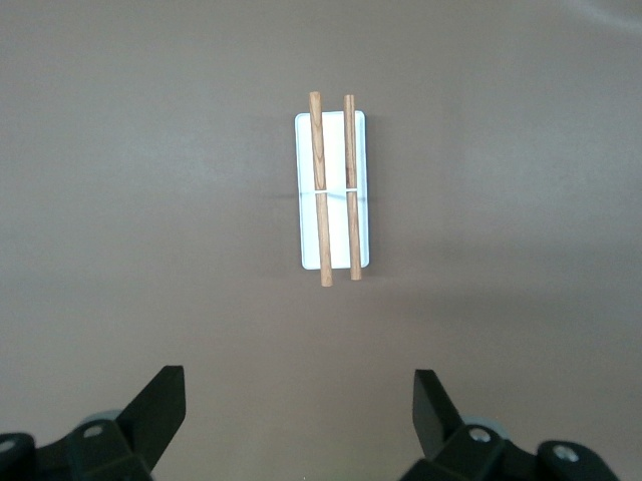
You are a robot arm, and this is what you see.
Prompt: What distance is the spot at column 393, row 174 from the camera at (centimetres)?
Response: 60.4 cm

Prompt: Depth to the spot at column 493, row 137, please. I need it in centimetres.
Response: 59.4 cm

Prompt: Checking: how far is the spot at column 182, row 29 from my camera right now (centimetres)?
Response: 58.4 cm

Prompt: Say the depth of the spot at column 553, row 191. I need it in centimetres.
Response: 60.2 cm

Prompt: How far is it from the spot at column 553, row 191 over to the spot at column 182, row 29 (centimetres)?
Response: 62.2 cm

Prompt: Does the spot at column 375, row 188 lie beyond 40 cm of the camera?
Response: yes

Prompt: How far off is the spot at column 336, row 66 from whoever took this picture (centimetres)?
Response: 58.6 cm

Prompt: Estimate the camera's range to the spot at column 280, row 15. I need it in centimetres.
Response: 57.9 cm

